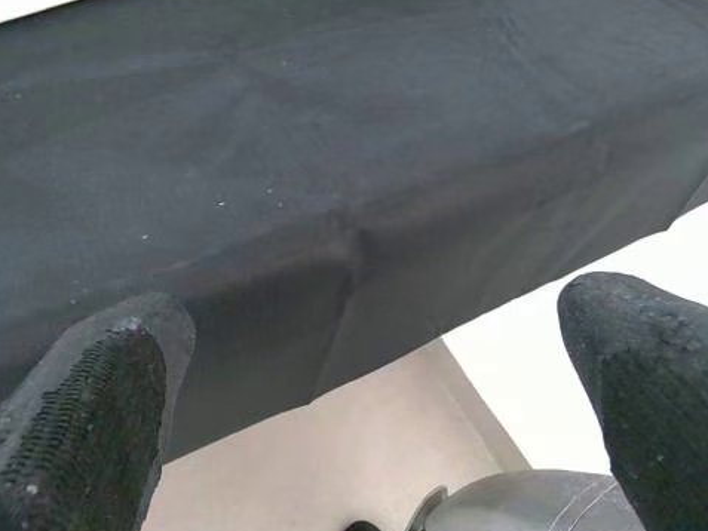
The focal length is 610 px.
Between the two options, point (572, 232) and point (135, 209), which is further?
point (572, 232)

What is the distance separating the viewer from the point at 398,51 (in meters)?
0.27

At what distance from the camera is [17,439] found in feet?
0.20

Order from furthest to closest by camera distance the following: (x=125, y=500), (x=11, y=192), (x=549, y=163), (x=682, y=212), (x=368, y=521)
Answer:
1. (x=368, y=521)
2. (x=682, y=212)
3. (x=549, y=163)
4. (x=11, y=192)
5. (x=125, y=500)

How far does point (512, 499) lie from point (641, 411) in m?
0.39

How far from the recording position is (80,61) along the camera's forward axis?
0.23 metres

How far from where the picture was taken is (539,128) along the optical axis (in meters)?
0.27

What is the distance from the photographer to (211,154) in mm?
221

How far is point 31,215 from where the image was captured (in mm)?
194

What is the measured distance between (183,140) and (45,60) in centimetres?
6.4

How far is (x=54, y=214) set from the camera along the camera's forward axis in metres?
0.20

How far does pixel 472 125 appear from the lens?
0.839 ft

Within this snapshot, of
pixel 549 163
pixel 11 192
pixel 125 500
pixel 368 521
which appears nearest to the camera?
pixel 125 500

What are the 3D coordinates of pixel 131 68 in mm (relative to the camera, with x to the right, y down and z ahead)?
(-87, -77, 232)

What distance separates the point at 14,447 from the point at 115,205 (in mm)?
153

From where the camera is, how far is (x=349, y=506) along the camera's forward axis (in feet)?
2.75

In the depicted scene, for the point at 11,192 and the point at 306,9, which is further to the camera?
the point at 306,9

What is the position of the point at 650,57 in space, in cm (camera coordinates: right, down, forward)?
(15.2, -10.7, 31.0)

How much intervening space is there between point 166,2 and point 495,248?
0.18 meters

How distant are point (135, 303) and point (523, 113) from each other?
0.717 ft

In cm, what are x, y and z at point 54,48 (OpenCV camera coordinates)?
(-11.7, -8.5, 22.9)

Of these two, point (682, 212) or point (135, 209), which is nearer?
point (135, 209)

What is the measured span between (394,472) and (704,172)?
2.073 ft
